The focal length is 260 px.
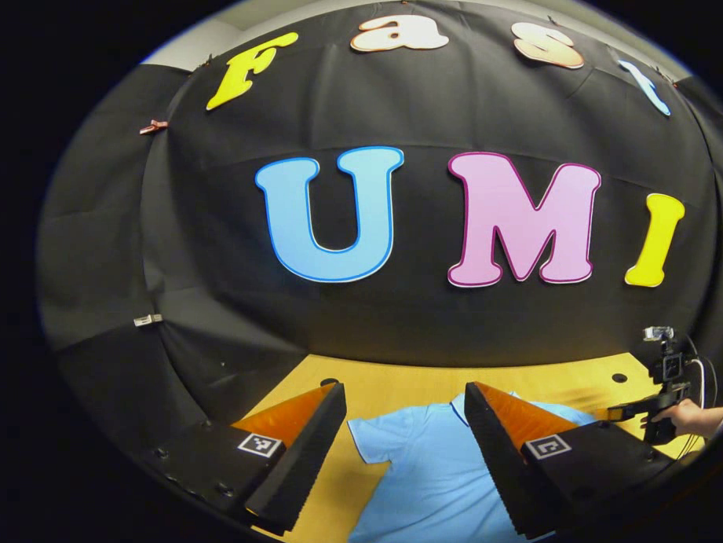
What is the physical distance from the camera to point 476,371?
1.960ft

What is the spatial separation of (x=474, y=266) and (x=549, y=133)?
0.364m

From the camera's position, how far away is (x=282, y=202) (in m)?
0.510

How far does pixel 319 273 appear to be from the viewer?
1.824 feet

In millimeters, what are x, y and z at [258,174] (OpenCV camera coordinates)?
(-244, -246, 503)

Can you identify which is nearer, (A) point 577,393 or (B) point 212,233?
(A) point 577,393

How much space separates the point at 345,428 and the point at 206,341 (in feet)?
1.766

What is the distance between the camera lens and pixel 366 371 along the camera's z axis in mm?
672

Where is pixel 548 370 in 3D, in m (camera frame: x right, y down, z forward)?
(0.517, 0.327, 0.515)

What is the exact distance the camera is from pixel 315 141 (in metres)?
0.451

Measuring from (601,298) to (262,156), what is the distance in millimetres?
903

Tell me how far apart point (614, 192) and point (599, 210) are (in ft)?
0.233

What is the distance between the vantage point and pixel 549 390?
43.5cm

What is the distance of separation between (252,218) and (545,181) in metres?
0.642

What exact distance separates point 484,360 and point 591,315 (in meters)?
0.327

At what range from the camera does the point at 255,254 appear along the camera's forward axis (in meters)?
0.591

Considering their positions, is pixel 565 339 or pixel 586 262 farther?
pixel 565 339

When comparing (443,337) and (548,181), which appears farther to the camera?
(443,337)

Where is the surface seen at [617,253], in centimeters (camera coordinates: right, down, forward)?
(57.8, -5.3, 34.8)

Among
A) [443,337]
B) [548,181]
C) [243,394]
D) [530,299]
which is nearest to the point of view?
[548,181]

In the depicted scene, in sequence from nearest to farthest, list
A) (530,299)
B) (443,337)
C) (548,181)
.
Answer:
(548,181) < (530,299) < (443,337)

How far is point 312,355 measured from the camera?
772 millimetres

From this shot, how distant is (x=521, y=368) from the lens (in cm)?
55.7
